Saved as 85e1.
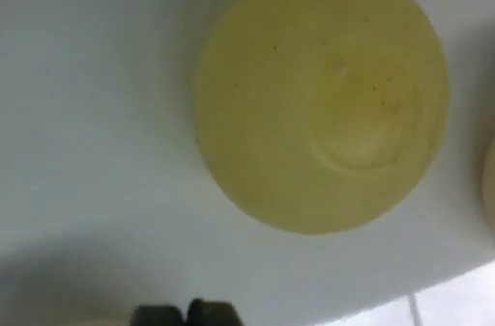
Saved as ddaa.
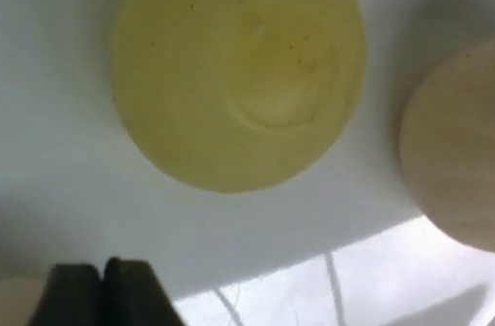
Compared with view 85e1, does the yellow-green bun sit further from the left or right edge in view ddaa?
right
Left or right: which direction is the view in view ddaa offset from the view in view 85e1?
right
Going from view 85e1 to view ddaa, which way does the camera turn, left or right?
right
